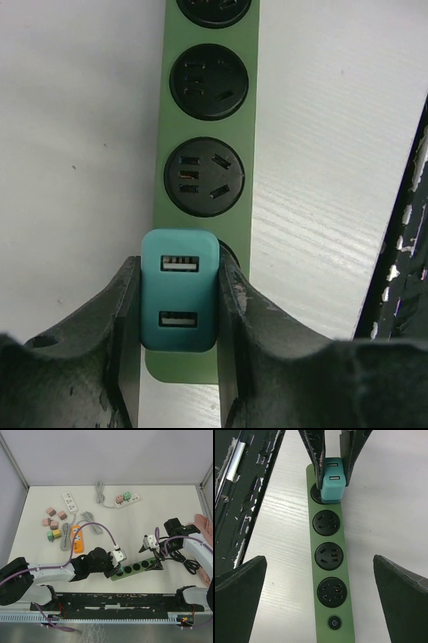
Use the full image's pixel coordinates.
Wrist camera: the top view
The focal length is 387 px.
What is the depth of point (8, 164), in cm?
20.5
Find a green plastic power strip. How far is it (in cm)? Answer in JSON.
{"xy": [211, 131], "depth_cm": 17.6}
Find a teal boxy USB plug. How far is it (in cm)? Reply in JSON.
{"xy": [180, 308], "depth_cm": 12.3}
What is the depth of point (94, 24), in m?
0.22
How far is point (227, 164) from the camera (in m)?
0.17
